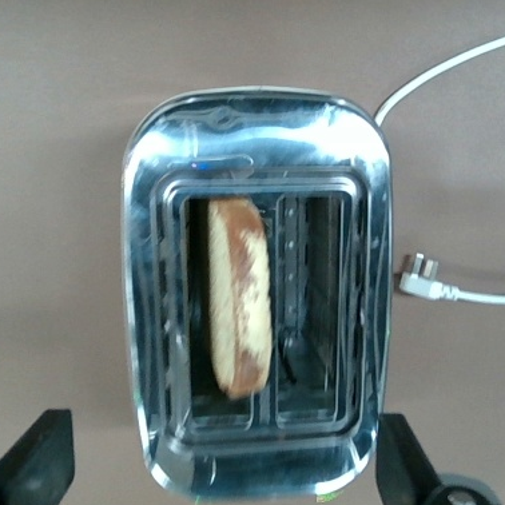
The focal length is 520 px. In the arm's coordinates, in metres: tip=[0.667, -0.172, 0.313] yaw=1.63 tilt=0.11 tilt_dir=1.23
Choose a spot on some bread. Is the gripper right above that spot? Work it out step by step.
Bread: at (241, 319)
Spot straight below the gripper: (219, 319)
Gap right in the picture ~ 0.009 m
Gap up in the picture ~ 0.005 m
Picture right, in the arm's axes = (cos(yaw), sin(yaw)) = (cos(1.63), sin(1.63)) = (-0.059, 0.998)
Picture up, in the arm's axes = (-sin(yaw), cos(yaw)) = (-0.998, -0.059)
Move = gap right * picture right + gap up * picture up = 0.009 * (-0.059, 0.998) + 0.005 * (-0.998, -0.059) = (-0.006, 0.009) m
New position = tip + move = (0.667, -0.172) + (-0.006, 0.009) = (0.661, -0.163) m
Distance to move = sqrt((-0.006)**2 + 0.009**2) = 0.011 m
Lined up (within 0.02 m)? 0.011 < 0.02, so yes
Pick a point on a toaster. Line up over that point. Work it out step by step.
Toaster: at (301, 152)
Spot straight below the gripper: (219, 319)
Gap right in the picture ~ 0.047 m
Gap up in the picture ~ 0.084 m
Picture right, in the arm's axes = (cos(yaw), sin(yaw)) = (cos(1.63), sin(1.63)) = (-0.059, 0.998)
Picture up, in the arm's axes = (-sin(yaw), cos(yaw)) = (-0.998, -0.059)
Move = gap right * picture right + gap up * picture up = 0.047 * (-0.059, 0.998) + 0.084 * (-0.998, -0.059) = (-0.087, 0.042) m
New position = tip + move = (0.667, -0.172) + (-0.087, 0.042) = (0.580, -0.130) m
Distance to move = sqrt((-0.087)**2 + 0.042**2) = 0.097 m
Already lined up (within 0.02 m)? 0.097 >= 0.02, so no
